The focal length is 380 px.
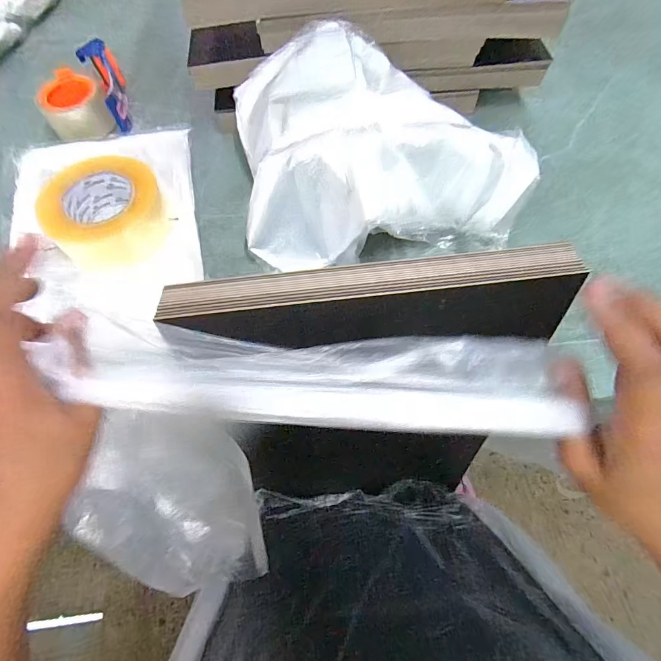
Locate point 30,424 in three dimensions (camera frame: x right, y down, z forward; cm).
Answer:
(-13.7, 4.3, 17.2)

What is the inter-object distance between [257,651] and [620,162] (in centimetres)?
69.1

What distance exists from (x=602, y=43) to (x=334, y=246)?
65.0 cm

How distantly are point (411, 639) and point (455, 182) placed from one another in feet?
1.360

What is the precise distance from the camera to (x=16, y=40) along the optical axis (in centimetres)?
67.1

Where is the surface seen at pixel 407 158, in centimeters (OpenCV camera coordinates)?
(8.1, -18.0, 39.4)

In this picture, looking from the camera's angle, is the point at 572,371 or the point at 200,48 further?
the point at 200,48

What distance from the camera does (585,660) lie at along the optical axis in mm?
214

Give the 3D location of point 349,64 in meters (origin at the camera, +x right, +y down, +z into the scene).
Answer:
(0.021, -0.289, 0.409)

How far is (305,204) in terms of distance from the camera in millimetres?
416

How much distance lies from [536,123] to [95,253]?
631 mm

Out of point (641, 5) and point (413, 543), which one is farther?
point (641, 5)

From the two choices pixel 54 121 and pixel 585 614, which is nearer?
pixel 585 614

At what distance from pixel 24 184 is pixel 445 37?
23.14 inches

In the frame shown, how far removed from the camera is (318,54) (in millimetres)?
421

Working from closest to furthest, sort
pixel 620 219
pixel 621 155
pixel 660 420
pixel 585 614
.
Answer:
pixel 660 420, pixel 585 614, pixel 620 219, pixel 621 155

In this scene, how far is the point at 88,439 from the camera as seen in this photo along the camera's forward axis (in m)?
0.200

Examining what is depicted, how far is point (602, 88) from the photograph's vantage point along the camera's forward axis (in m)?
0.594

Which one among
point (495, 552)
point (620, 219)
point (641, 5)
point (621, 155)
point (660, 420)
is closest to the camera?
point (660, 420)

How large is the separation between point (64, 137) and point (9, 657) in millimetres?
626

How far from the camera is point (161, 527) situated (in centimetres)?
28.5

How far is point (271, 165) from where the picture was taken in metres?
0.400

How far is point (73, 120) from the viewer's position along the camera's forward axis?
0.543 m
